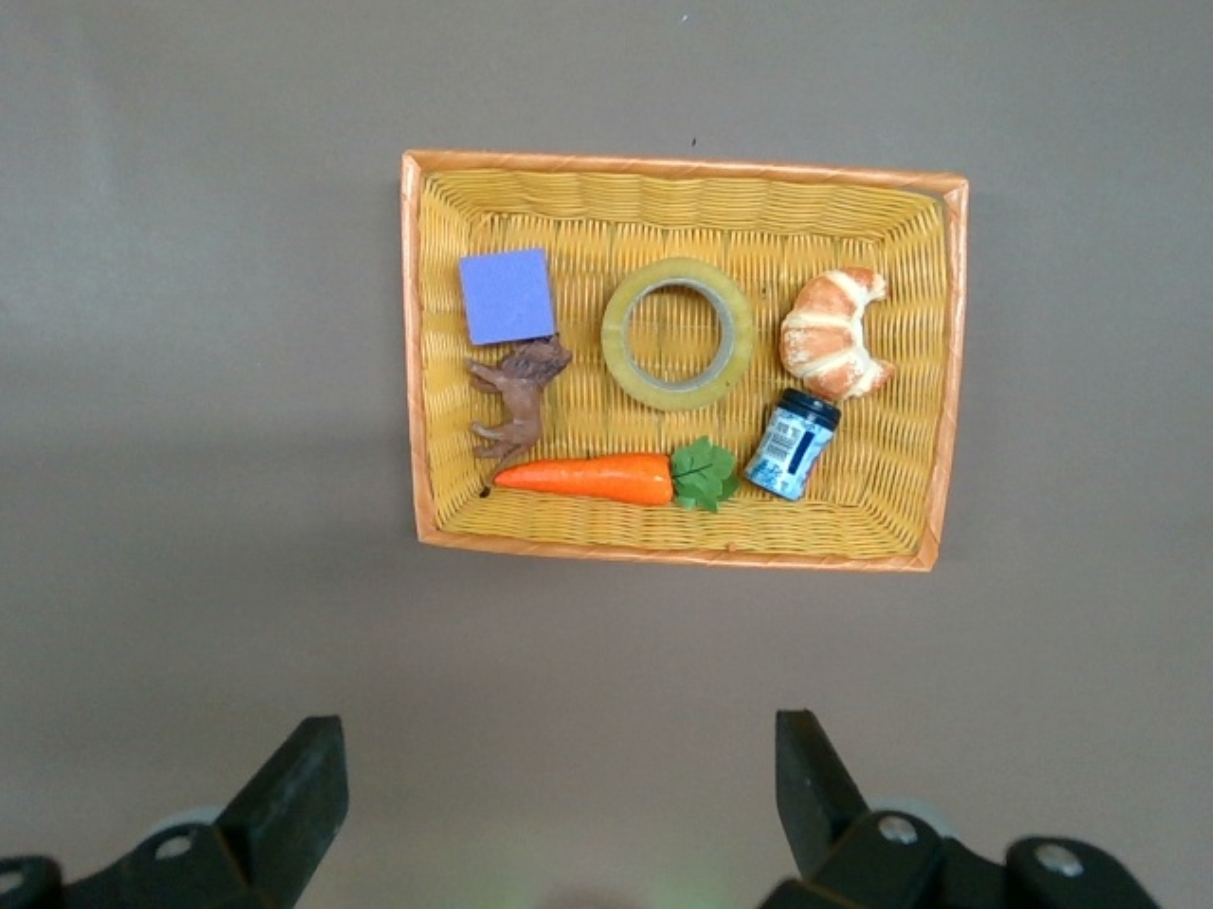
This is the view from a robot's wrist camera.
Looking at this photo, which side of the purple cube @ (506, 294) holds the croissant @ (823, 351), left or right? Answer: right
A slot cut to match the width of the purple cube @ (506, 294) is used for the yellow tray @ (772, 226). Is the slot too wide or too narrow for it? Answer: too narrow
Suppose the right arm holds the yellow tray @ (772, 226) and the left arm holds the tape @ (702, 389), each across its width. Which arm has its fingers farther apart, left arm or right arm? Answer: right arm
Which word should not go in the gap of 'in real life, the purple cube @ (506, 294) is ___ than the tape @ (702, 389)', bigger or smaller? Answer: bigger
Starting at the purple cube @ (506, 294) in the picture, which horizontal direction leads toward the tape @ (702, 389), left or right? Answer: right
